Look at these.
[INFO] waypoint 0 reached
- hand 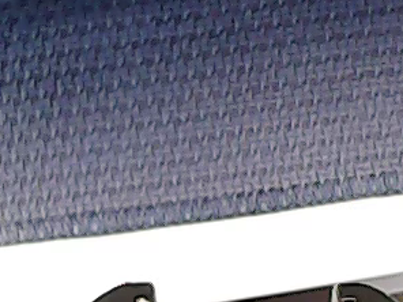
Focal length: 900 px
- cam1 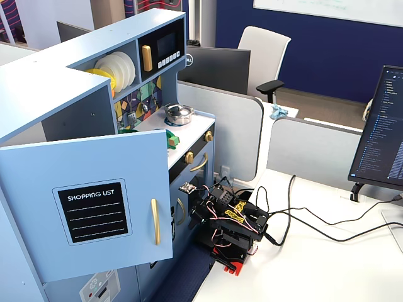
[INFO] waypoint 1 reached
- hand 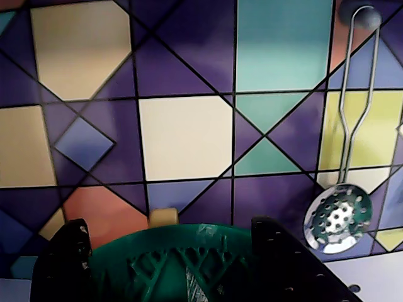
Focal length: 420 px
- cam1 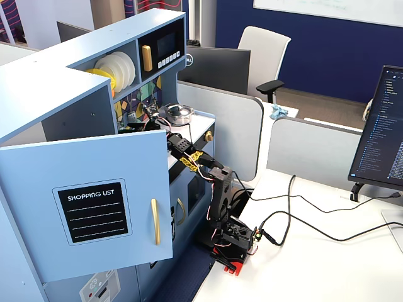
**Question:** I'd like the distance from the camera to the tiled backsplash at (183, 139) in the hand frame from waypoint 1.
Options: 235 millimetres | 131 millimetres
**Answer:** 235 millimetres

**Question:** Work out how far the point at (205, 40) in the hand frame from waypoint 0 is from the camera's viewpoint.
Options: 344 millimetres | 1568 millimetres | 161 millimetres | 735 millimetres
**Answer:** 344 millimetres

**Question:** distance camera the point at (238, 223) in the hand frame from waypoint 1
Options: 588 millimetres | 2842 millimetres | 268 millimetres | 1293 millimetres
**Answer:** 268 millimetres

